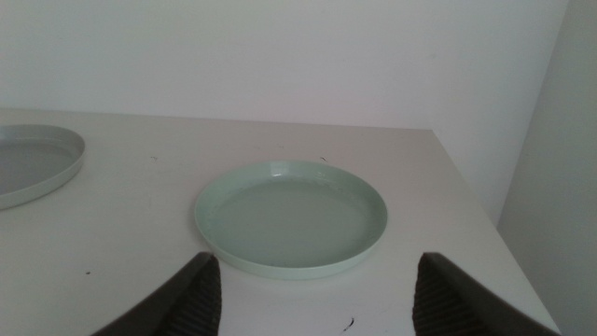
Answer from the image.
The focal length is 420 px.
fingers to the mint green bowl at column 291, row 219 forward along the tool axis: 278 mm
left or right from the fingertips to the mint green bowl at column 291, row 219: Left
